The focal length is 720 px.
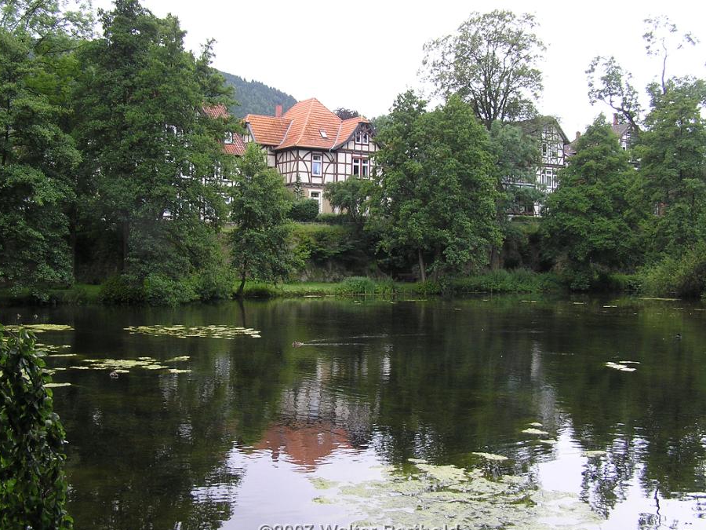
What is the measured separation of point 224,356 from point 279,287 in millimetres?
25203

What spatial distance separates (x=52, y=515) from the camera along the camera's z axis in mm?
3491

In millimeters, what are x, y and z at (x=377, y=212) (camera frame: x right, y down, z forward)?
(1646, -3498, 47849)

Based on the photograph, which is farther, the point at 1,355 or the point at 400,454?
the point at 400,454

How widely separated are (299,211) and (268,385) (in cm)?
3858

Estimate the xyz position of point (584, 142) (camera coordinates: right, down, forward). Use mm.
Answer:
(16665, -8826, 51744)

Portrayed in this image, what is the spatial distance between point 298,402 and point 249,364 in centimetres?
421

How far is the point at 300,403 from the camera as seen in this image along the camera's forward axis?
11.8 m

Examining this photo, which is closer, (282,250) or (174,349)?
(174,349)

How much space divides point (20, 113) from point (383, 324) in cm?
1752

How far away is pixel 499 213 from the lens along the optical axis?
2021 inches

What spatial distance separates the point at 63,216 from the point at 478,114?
33.3 meters

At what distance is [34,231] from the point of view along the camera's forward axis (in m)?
29.9

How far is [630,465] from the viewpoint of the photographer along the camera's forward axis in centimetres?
850

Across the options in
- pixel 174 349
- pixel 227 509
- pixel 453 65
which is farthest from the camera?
pixel 453 65

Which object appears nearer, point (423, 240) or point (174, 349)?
point (174, 349)

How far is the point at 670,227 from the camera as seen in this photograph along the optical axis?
4562 cm

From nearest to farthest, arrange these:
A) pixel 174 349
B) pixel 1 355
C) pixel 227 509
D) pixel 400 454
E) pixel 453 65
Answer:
pixel 1 355 → pixel 227 509 → pixel 400 454 → pixel 174 349 → pixel 453 65

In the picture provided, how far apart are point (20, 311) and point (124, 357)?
48.0 feet

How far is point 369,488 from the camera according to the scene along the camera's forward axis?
752 centimetres

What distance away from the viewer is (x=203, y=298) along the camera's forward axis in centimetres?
3731

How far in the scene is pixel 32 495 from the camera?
343 cm

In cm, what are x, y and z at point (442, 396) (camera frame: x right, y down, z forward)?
(156, 231, 1256)
